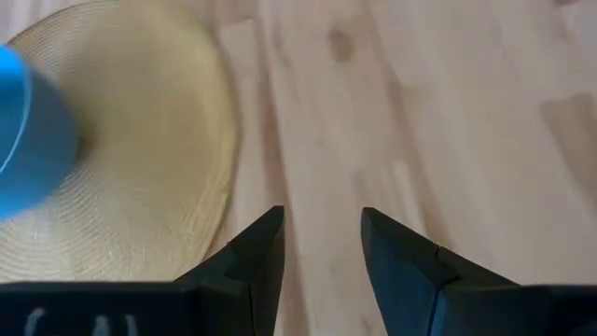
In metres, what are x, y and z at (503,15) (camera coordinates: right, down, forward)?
(0.155, -0.119, 0.228)

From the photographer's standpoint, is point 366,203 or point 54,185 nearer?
point 366,203

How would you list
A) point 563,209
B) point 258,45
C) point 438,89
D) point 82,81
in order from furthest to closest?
1. point 82,81
2. point 258,45
3. point 438,89
4. point 563,209

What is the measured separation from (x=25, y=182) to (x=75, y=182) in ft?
0.188

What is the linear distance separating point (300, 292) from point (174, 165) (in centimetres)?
14.5

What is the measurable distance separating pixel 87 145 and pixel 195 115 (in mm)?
113

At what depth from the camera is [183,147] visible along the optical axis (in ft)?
0.842

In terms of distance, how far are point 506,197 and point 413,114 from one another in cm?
8.3

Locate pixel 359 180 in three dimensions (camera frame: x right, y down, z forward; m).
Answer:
(0.043, 0.007, 0.219)

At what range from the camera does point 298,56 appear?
259mm

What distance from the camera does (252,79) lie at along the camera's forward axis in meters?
0.263

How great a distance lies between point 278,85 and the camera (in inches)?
10.06

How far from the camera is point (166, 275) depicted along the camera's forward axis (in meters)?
0.229

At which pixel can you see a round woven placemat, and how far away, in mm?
[141, 160], 263 mm

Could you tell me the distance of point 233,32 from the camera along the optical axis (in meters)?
0.282

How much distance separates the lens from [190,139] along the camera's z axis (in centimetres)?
25.7

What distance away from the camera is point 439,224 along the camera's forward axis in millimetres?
199

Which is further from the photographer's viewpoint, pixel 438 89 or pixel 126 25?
pixel 126 25
